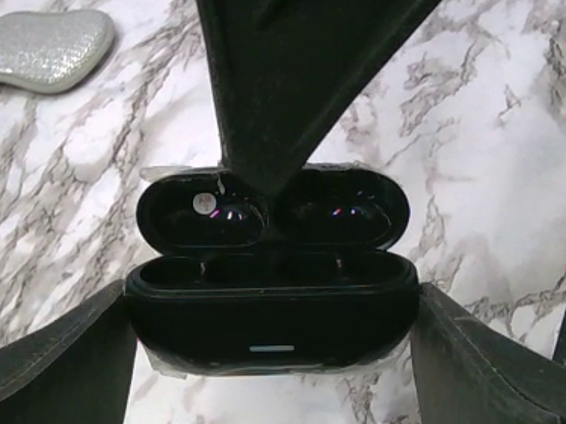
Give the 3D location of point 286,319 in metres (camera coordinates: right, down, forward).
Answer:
(0.001, 0.023, 0.126)

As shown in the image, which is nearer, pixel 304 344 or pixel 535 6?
pixel 304 344

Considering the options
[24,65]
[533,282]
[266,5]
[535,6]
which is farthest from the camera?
[24,65]

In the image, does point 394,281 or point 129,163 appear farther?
point 129,163

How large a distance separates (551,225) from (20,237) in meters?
0.328

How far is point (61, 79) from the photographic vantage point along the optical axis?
1.546 ft

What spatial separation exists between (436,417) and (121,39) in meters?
0.459

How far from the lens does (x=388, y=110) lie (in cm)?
37.9

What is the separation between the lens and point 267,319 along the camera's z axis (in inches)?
4.97

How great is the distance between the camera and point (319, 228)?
13.4 centimetres

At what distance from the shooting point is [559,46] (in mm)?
376

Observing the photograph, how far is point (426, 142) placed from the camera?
357 mm

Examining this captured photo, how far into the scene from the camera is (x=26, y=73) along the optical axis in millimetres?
482

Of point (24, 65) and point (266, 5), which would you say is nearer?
point (266, 5)

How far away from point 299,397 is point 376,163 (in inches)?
5.80

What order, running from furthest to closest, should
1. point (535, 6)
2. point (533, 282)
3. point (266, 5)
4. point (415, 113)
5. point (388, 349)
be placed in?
point (535, 6), point (415, 113), point (533, 282), point (388, 349), point (266, 5)

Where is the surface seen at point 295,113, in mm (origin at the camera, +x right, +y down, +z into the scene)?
(3, -20, 119)

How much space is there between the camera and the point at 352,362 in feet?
0.430

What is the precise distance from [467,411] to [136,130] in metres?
0.371

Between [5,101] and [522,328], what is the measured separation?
0.431 metres

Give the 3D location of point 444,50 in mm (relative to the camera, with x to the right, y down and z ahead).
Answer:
(110, -109, 399)

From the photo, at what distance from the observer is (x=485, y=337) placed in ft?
0.339

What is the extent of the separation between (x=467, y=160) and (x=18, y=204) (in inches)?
11.85
